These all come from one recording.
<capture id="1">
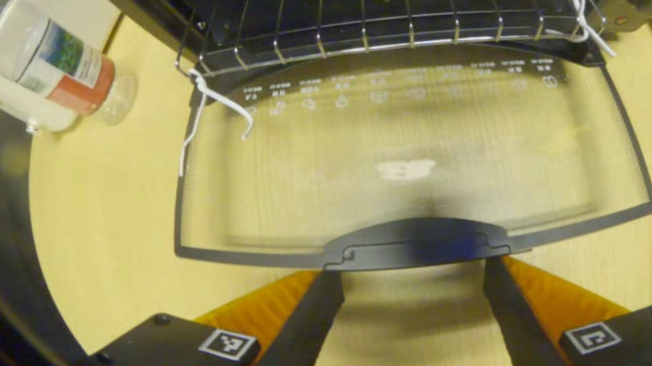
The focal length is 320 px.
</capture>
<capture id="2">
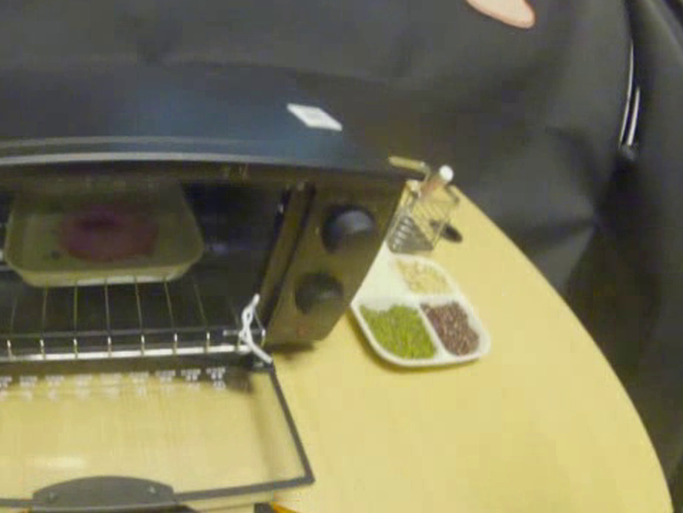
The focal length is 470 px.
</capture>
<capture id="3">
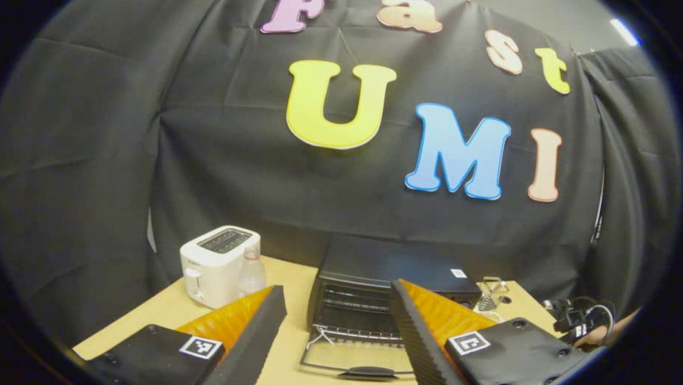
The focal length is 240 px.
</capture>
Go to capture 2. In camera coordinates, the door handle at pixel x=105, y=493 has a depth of twenty-two centimetres.
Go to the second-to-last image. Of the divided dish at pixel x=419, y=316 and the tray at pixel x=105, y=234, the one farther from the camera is the divided dish.
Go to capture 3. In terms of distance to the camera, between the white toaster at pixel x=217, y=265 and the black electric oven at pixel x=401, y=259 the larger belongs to the black electric oven.
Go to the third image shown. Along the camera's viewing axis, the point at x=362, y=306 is fifty-two centimetres out.
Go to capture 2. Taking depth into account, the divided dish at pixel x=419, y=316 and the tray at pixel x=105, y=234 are thirty-two centimetres apart.
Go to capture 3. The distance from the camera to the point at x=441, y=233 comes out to seventy-three centimetres.
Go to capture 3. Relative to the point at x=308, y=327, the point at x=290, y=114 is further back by twenty-five centimetres.
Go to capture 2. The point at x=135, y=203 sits thirty-seven centimetres from the camera.
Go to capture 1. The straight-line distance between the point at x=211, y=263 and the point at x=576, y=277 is twenty-five centimetres.
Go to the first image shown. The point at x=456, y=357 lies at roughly sixteen centimetres from the camera.
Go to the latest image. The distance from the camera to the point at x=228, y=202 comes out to seventy-seven centimetres.
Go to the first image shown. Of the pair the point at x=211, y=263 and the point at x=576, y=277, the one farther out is the point at x=211, y=263.
